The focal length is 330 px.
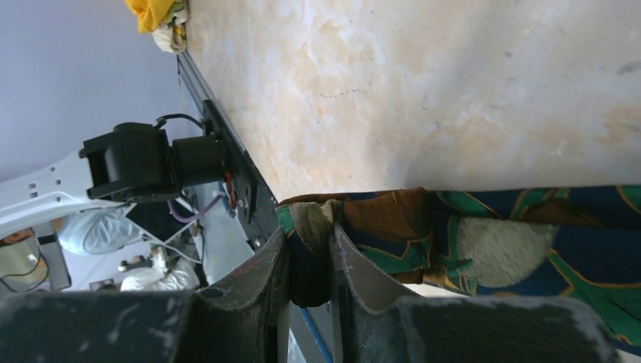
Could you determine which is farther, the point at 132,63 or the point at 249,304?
the point at 132,63

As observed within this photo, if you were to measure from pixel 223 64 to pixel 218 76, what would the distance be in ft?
0.12

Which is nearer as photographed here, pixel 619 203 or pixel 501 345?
pixel 501 345

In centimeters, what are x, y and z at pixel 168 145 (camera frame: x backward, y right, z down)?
(-38.5, -18.1, -4.5)

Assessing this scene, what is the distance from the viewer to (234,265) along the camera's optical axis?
0.55 m

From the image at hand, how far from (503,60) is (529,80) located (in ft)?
0.04

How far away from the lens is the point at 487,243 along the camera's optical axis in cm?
12.4

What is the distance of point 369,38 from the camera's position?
0.555 ft

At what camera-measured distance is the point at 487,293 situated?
0.12m

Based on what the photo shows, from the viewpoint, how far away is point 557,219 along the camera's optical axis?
10.6 cm

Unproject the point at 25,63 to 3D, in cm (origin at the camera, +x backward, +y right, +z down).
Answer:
(-51.1, -46.7, -19.0)

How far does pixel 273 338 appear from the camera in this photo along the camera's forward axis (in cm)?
7.7

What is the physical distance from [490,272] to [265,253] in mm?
85

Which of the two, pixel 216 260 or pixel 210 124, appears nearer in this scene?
pixel 210 124

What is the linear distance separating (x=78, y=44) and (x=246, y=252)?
0.44 metres

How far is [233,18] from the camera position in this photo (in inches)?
13.09

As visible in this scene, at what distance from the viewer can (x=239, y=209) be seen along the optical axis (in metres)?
0.43

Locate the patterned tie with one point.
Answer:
[492, 241]
